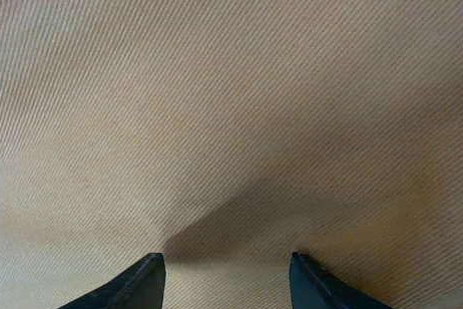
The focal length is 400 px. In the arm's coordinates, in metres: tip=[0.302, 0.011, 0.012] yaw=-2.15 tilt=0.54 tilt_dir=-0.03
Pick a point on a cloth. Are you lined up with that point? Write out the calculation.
Cloth: at (225, 120)
Where the gripper would land: (230, 255)
Gap right in the picture ≈ -0.001 m
Gap up in the picture ≈ 0.052 m
Picture right, in the arm's axes = (cos(yaw), sin(yaw)) = (cos(-2.15), sin(-2.15)) = (-0.547, -0.837)
Picture up, in the arm's axes = (-sin(yaw), cos(yaw)) = (0.837, -0.547)
Move = gap right × picture right + gap up × picture up = -0.001 × (-0.547, -0.837) + 0.052 × (0.837, -0.547) = (0.044, -0.028) m
Goal = tip + move = (0.302, 0.011) + (0.044, -0.028) = (0.346, -0.017) m
Distance to move = √(0.044² + (-0.028)²) = 0.052 m
Lined up (within 0.02 m)? 0.052 ≥ 0.02, so no
